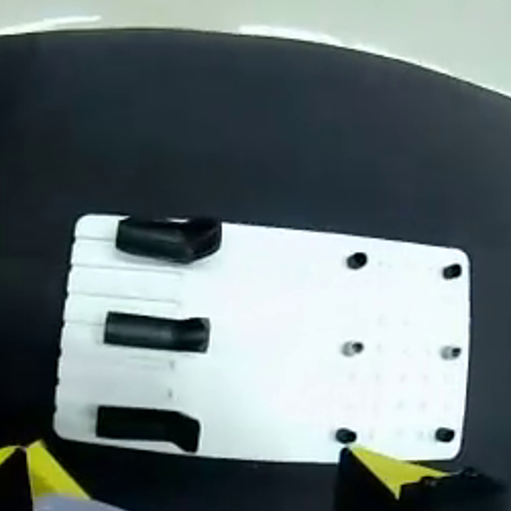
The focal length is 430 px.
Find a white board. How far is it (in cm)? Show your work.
Position in the image: (273, 387)
Opposite edges: (255, 459), (275, 228)
Apparent size = sqrt((275 - 255)^2 + (459 - 228)^2) = 232 px
Actual size: about 15.8 cm
Depth = focal length * actual size / apparent size = 430 * 15.8 / 232 = 29.3 cm
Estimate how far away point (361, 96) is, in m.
0.313
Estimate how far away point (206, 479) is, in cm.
27.5
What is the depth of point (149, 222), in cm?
27.1
